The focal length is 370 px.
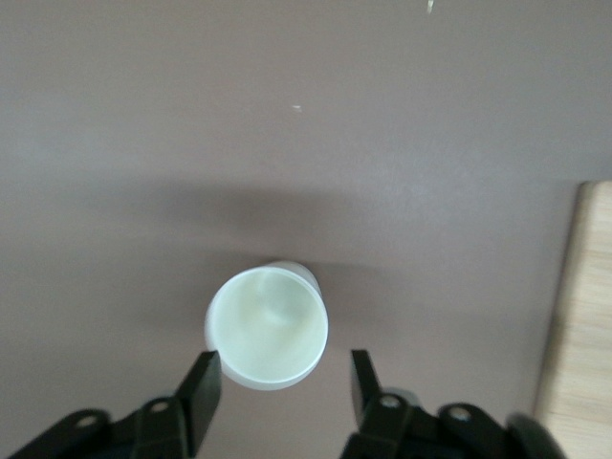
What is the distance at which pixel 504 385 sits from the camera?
291 mm

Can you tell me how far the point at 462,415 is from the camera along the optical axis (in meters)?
0.103

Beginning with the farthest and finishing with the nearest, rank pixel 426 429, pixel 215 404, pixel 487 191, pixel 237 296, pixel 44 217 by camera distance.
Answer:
1. pixel 44 217
2. pixel 487 191
3. pixel 237 296
4. pixel 215 404
5. pixel 426 429

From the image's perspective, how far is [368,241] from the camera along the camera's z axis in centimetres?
29.0

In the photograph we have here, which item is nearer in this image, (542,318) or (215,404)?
(215,404)

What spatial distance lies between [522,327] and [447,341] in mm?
59

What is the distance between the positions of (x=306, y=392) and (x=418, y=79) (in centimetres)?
26.2

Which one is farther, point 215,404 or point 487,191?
point 487,191

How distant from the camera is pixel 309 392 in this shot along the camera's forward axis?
0.998 ft

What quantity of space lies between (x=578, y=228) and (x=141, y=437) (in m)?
0.307

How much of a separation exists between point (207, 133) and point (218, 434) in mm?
252

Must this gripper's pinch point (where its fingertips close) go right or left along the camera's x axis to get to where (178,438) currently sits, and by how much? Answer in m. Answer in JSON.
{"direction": "left", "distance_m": 0.021}

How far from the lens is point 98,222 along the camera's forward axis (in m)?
0.306

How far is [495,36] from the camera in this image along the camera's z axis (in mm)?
269

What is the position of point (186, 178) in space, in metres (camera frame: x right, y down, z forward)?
(-0.098, -0.042, 0.297)

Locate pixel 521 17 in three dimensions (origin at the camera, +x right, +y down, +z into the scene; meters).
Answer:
(0.155, -0.155, 0.267)

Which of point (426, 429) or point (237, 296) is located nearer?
point (426, 429)

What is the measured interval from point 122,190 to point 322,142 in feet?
0.551

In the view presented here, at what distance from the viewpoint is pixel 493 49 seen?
27.0 centimetres

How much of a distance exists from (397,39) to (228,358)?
256 mm

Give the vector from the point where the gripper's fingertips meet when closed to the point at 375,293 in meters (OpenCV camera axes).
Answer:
(0.064, -0.011, 0.129)

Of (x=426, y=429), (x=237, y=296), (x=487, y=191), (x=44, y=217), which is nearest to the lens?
(x=426, y=429)

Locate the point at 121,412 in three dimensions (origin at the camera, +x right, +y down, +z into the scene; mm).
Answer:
(-162, 158, 319)

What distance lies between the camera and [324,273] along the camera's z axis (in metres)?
0.295

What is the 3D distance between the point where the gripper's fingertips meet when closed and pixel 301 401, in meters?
0.163

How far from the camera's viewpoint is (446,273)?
0.287m

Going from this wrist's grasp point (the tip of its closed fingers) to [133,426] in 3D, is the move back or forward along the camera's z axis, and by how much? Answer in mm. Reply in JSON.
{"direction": "back", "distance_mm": 55}
